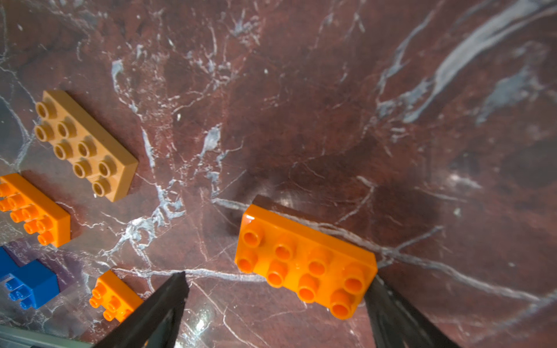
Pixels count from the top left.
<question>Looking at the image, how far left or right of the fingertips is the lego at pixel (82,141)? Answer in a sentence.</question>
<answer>To line the gripper up with the lego at pixel (82,141), it needs to move 11.0cm left.</answer>
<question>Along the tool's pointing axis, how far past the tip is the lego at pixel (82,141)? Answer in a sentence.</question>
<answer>The fingertips would draw even with the lego at pixel (82,141) after a forward move of 4.3cm.</answer>
